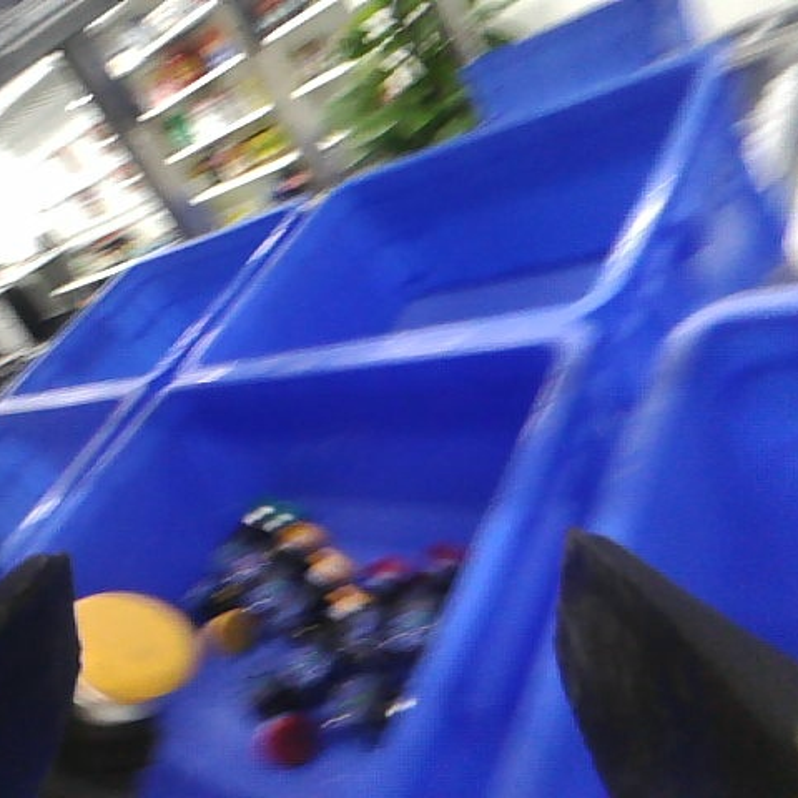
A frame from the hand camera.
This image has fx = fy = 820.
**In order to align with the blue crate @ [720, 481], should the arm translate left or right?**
Right.

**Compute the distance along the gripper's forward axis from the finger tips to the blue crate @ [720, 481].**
Approx. 23.0 cm.

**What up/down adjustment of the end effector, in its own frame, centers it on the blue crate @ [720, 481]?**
Down: 9.9 cm.

